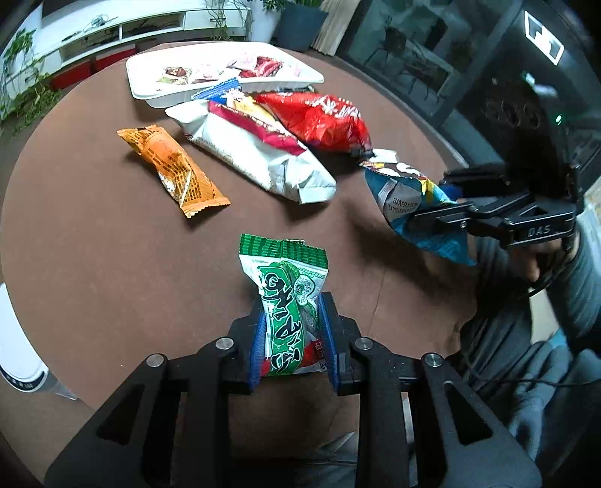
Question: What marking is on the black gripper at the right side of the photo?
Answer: It has the letters "DAS" printed on it in a light colour.

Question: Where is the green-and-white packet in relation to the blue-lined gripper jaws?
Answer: Between the two jaws

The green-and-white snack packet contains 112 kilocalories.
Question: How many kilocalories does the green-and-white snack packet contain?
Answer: It contains 112 kilocalories.

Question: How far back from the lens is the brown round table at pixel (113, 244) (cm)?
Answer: 14.1cm

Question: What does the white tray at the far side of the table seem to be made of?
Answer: It seems to be made of plastic.

